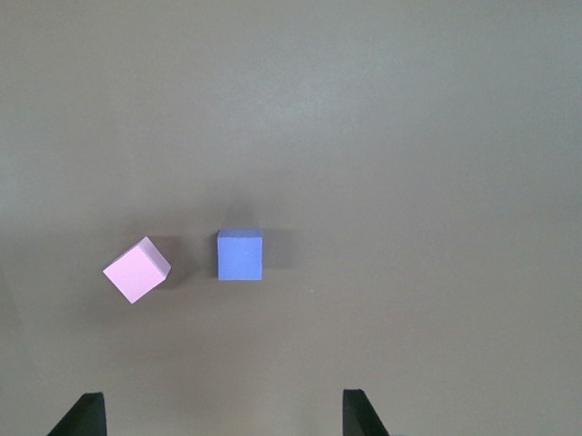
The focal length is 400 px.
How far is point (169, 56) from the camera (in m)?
0.534
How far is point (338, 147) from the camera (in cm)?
56.8
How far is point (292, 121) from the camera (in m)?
0.558
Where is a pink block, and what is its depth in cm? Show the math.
Pixel: (141, 270)
Endpoints: (117, 288), (159, 254)
Size in pixels = sqrt((159 - 117)^2 + (288 - 254)^2) = 54 px
Real size ≈ 7.3 cm
Distance from the camera = focal length * real size / size in pixels = 400 * 7.3 / 54 = 54.1 cm
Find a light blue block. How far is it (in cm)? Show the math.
Pixel: (238, 245)
Endpoints: (239, 229), (239, 279)
Size in pixels = 279 - 229 = 50 px
Real size ≈ 7.0 cm
Distance from the camera = focal length * real size / size in pixels = 400 * 7.0 / 50 = 56.0 cm
